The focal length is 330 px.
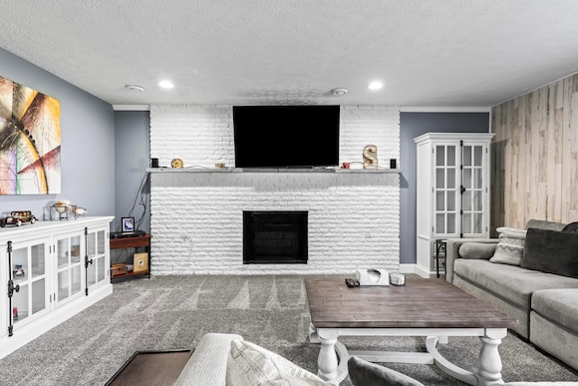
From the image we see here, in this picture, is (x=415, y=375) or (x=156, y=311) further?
(x=156, y=311)

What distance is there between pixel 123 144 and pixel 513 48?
15.7ft

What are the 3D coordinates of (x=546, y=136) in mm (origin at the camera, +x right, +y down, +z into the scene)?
(2943, -649, 3681)

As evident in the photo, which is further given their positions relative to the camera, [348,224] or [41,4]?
[348,224]

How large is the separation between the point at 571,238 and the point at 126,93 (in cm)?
494

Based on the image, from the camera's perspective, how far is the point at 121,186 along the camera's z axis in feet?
15.8

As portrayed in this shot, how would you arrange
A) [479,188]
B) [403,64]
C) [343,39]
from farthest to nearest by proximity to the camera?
[479,188] → [403,64] → [343,39]

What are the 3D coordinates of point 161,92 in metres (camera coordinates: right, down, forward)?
(-1.56, -1.24, 4.10)

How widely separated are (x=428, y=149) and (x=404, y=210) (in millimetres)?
969

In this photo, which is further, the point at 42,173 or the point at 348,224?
the point at 348,224

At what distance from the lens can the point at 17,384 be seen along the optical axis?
2.09m

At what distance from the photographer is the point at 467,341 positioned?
2533mm

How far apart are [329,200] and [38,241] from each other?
3345 millimetres

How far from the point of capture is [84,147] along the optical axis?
4069 mm

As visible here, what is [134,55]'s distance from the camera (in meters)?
2.96

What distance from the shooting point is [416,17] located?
2.27m

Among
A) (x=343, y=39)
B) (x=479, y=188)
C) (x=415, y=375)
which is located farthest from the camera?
(x=479, y=188)

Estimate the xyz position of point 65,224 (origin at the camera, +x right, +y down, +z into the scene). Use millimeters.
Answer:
(-2036, 290, 3072)

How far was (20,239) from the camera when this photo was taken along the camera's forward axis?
8.49ft

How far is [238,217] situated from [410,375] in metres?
3.21

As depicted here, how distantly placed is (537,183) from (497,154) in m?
0.84

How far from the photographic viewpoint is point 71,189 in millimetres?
3844

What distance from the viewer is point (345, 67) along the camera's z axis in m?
3.22
